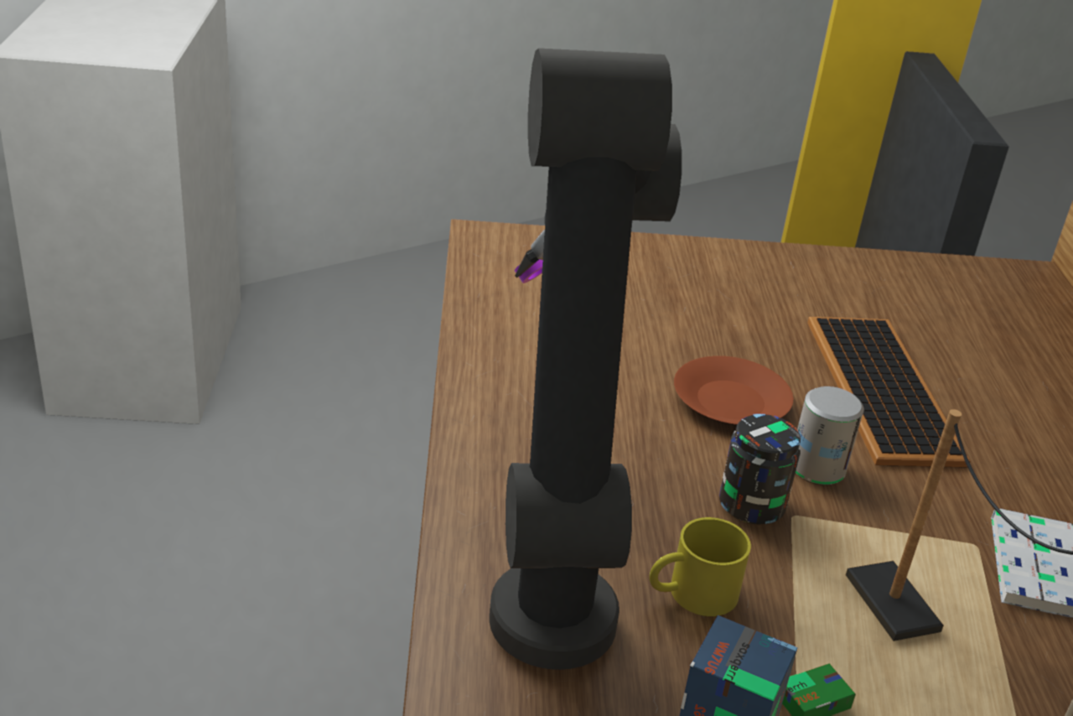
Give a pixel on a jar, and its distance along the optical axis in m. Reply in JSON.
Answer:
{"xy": [760, 469], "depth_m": 1.488}

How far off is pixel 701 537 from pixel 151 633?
4.938 feet

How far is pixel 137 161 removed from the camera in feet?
8.927

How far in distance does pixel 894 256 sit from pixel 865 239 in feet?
3.192

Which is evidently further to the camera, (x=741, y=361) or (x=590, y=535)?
(x=741, y=361)

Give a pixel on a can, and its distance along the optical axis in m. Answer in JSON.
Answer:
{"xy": [827, 434], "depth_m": 1.571}

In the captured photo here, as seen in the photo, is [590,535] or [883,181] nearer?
[590,535]

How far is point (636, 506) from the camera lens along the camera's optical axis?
1.550m

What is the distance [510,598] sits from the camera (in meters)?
1.349

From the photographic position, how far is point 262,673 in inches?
97.17

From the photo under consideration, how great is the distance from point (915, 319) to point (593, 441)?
3.180 ft

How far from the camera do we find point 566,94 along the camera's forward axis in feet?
3.577

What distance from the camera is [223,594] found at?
2637 mm

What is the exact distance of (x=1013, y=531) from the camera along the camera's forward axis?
5.073 feet

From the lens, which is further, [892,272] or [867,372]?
[892,272]

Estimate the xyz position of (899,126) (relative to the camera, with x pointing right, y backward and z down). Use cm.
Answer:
(85.1, -292.9, -54.4)

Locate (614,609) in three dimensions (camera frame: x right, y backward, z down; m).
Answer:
(0.084, -1.347, 0.272)

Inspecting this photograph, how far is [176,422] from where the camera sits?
3.109 metres

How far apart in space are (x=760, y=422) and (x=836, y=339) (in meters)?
0.426
